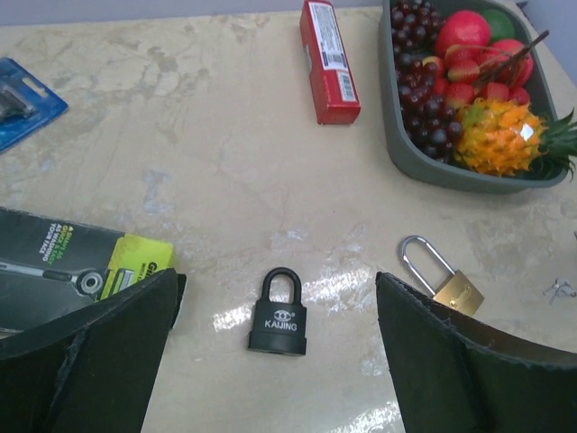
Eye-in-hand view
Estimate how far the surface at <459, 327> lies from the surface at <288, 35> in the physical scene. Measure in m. 0.540
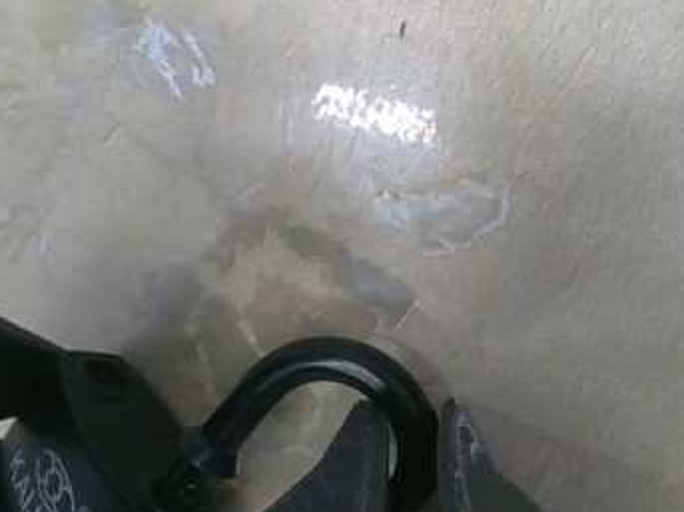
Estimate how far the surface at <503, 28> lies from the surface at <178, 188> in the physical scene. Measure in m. 0.081
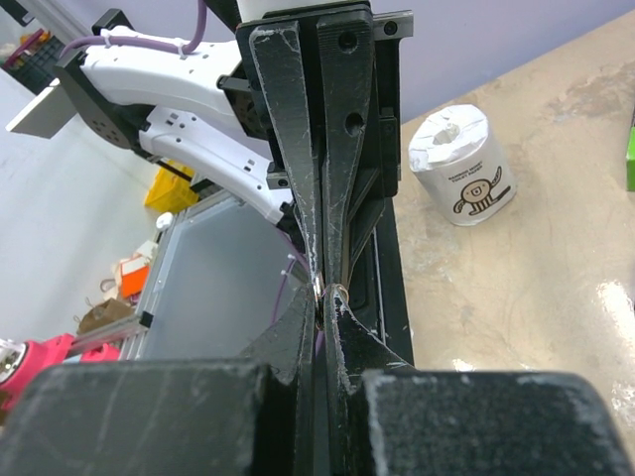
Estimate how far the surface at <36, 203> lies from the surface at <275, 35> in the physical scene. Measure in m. 2.669
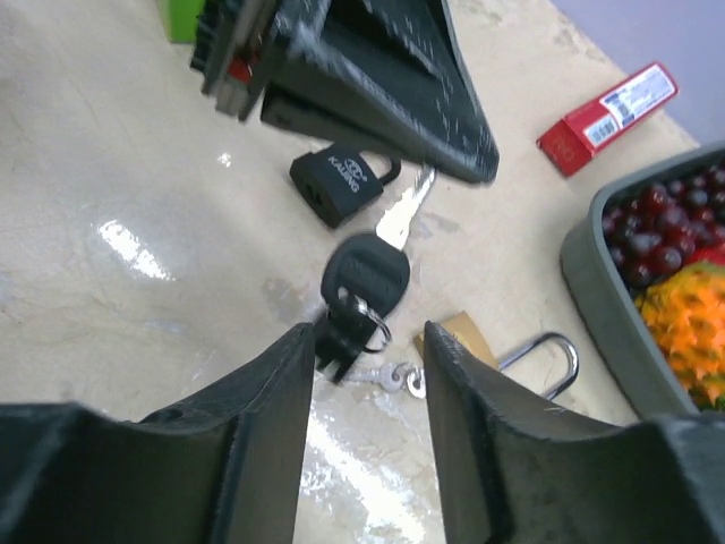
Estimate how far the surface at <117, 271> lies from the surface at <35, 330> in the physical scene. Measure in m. 0.053
